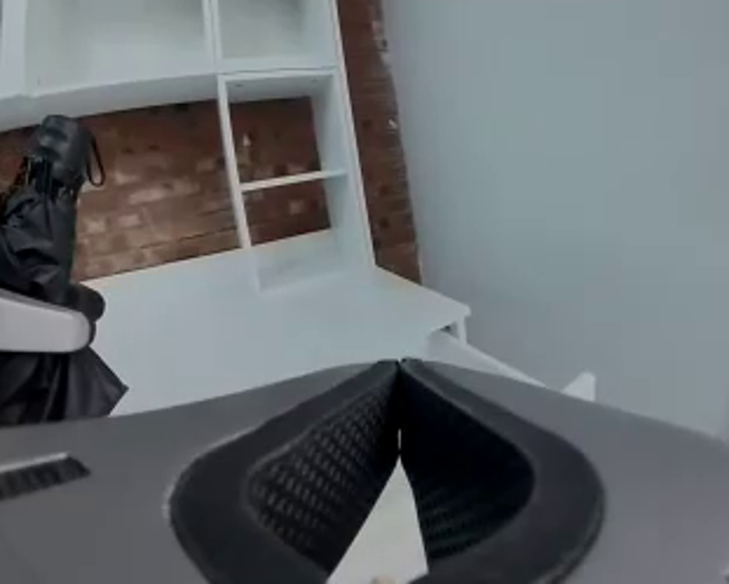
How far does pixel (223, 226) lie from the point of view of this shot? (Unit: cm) 102.6
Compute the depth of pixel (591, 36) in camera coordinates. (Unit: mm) 456
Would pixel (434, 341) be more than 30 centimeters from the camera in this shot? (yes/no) yes
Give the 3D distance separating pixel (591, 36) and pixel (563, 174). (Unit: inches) 11.4
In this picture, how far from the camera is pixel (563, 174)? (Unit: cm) 64.7
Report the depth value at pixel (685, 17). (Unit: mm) 305
